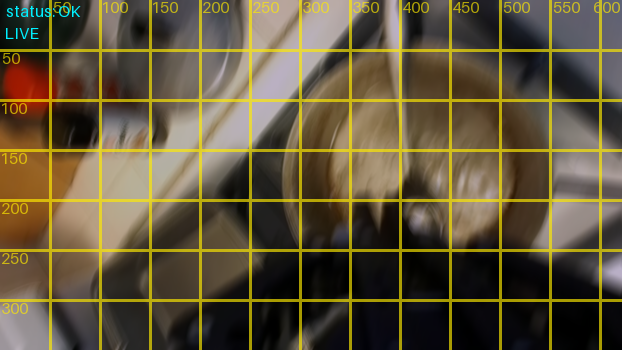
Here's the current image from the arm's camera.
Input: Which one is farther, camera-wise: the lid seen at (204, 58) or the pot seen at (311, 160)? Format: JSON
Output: {"estimate": "lid"}
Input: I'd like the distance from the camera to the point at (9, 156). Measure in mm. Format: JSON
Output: {"estimate_mm": 399}
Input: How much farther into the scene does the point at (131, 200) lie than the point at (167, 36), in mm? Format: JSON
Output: {"estimate_mm": 96}
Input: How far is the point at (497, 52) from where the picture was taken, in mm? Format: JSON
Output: {"estimate_mm": 267}
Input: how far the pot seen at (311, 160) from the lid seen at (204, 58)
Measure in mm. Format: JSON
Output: {"estimate_mm": 167}
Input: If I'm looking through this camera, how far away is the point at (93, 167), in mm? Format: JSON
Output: {"estimate_mm": 476}
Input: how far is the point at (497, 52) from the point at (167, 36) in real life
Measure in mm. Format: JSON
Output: {"estimate_mm": 302}
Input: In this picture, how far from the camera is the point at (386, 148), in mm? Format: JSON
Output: {"estimate_mm": 273}
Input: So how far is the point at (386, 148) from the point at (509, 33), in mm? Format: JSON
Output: {"estimate_mm": 121}
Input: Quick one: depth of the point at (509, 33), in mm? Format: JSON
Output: {"estimate_mm": 259}
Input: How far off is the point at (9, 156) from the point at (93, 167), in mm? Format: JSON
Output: {"estimate_mm": 91}
